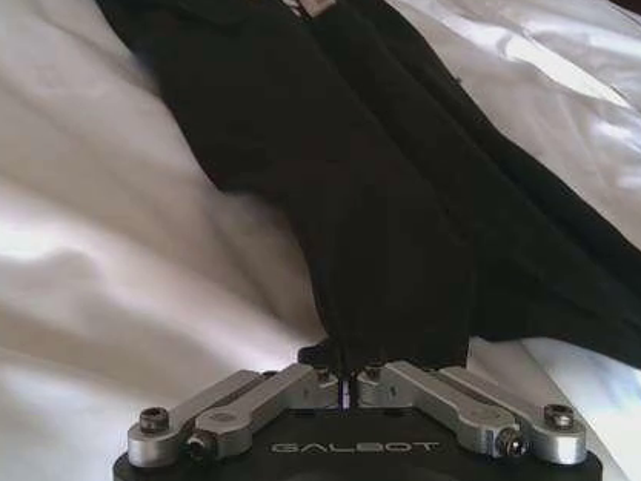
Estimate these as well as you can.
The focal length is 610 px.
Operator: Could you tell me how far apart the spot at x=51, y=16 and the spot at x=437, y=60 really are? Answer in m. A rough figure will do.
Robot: 0.36 m
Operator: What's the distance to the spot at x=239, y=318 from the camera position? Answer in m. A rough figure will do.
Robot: 0.23 m
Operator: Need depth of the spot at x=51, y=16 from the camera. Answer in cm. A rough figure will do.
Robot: 35 cm
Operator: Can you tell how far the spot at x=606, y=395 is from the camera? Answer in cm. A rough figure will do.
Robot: 33 cm
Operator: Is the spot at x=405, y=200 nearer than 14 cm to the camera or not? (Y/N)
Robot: N
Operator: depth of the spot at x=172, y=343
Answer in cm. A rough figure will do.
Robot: 21 cm
